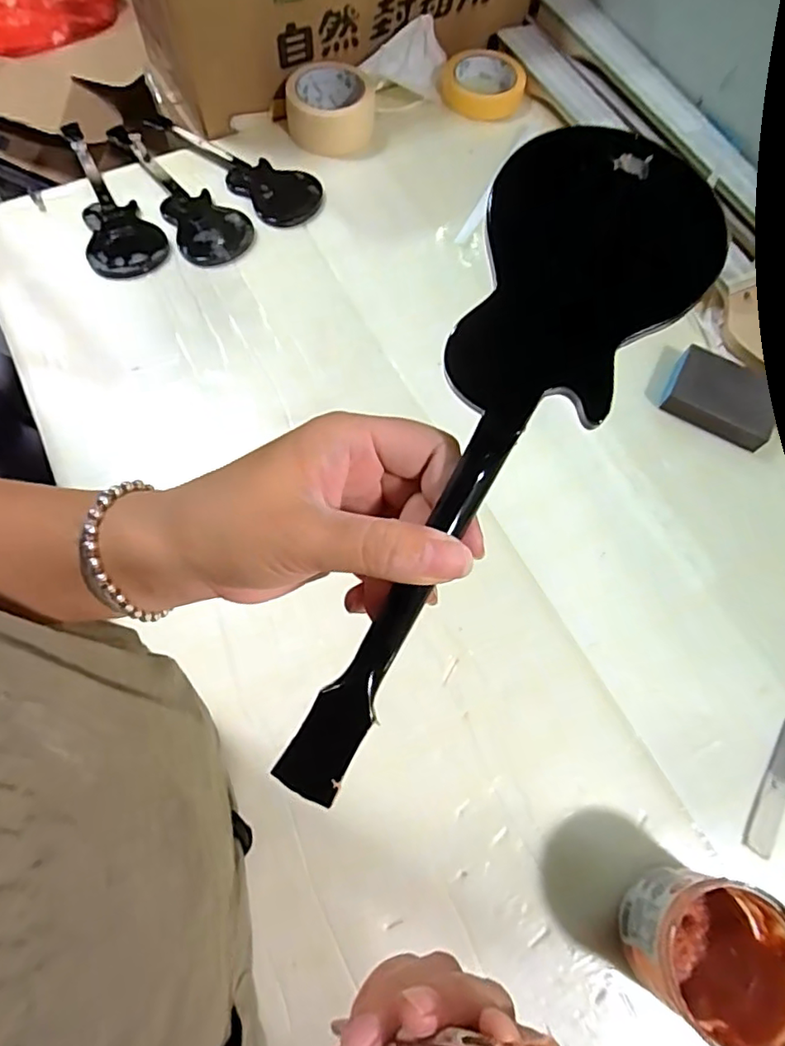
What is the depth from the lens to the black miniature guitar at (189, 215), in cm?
64.9
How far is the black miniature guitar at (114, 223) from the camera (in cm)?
64.4
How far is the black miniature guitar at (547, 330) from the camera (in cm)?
19.6
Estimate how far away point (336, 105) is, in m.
0.668
